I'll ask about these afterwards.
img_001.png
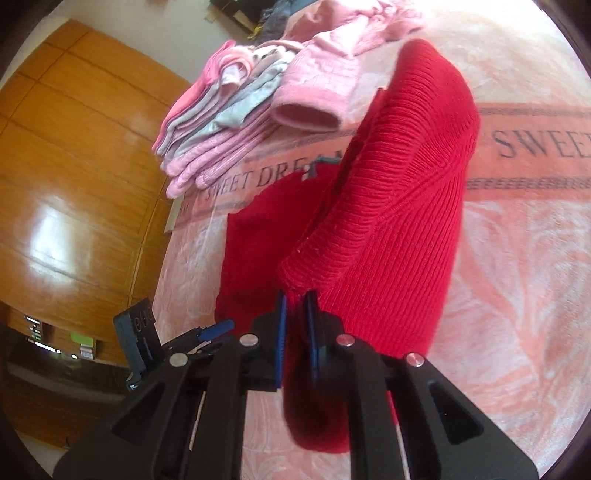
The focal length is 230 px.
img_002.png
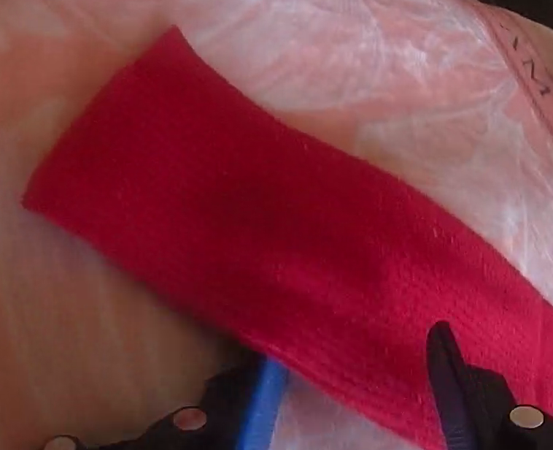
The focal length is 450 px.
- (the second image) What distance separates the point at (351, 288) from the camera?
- 125 mm
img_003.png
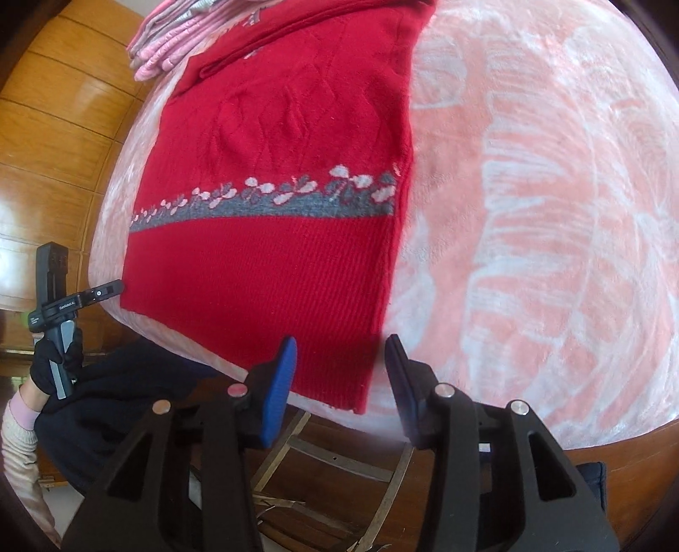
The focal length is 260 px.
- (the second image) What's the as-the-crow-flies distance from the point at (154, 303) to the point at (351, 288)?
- 55 mm
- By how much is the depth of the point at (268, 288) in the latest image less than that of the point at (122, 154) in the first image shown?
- 1061 mm
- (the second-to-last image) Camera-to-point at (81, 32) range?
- 118 mm
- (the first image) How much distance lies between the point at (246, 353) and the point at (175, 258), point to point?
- 593 mm
